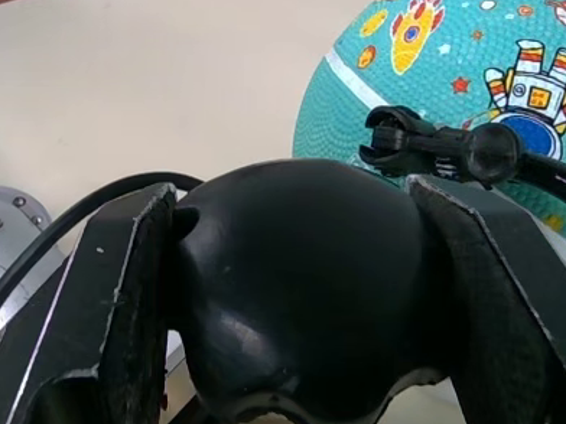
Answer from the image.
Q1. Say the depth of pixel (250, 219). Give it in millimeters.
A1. 83 millimeters

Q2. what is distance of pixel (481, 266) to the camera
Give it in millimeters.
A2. 75 millimeters

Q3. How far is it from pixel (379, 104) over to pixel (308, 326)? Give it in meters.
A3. 0.134 meters

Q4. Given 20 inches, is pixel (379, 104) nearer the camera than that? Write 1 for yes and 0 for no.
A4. 1

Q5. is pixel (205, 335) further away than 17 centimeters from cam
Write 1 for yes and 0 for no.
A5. 0

